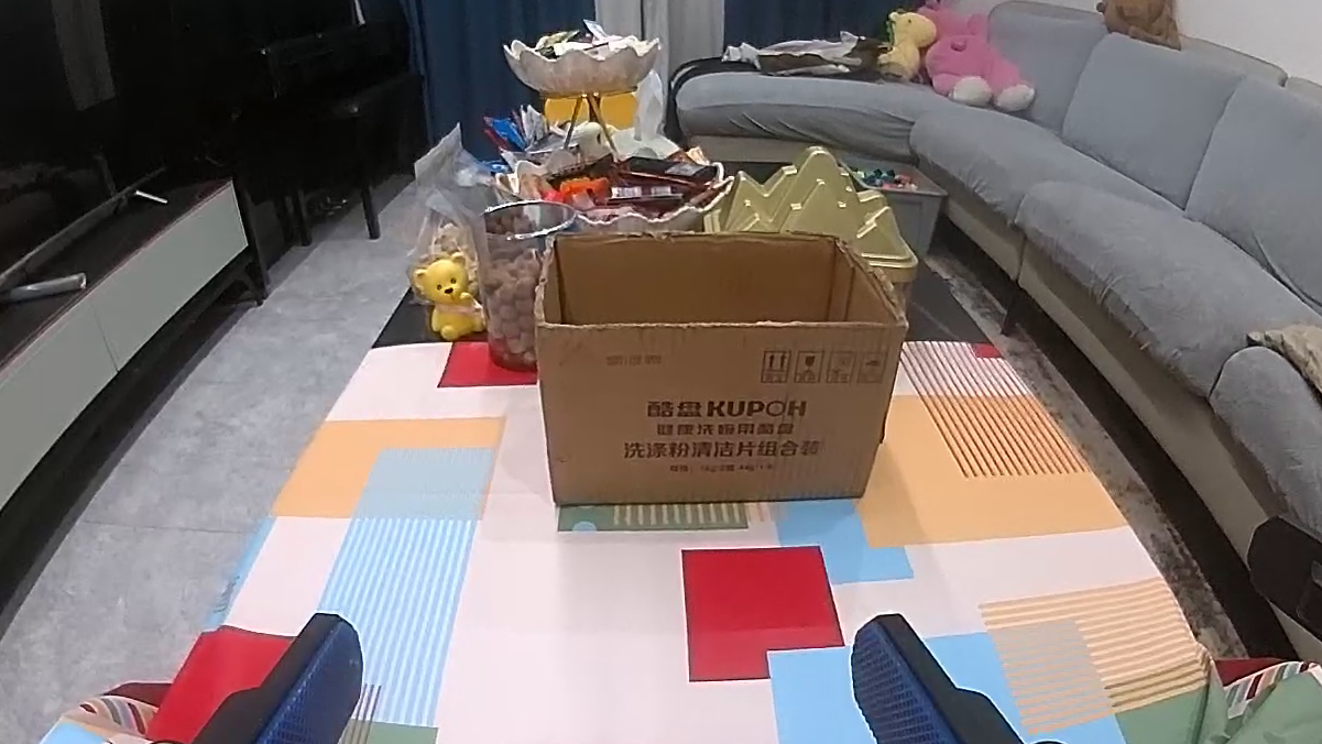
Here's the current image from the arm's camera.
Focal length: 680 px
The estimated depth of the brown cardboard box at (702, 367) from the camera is 41.0 cm.
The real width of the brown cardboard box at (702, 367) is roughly 22.7 cm.
